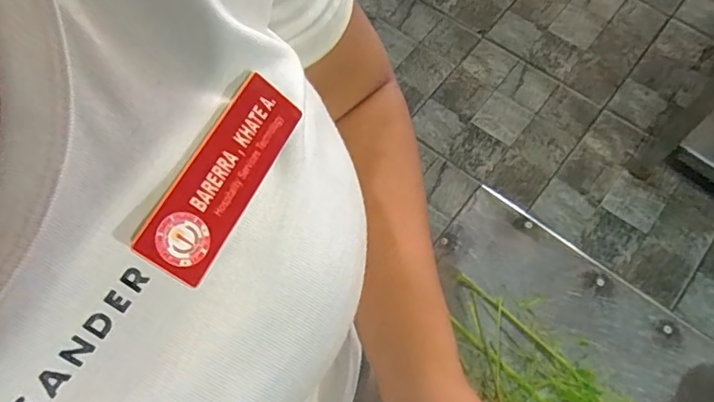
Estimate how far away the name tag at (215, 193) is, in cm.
16.2
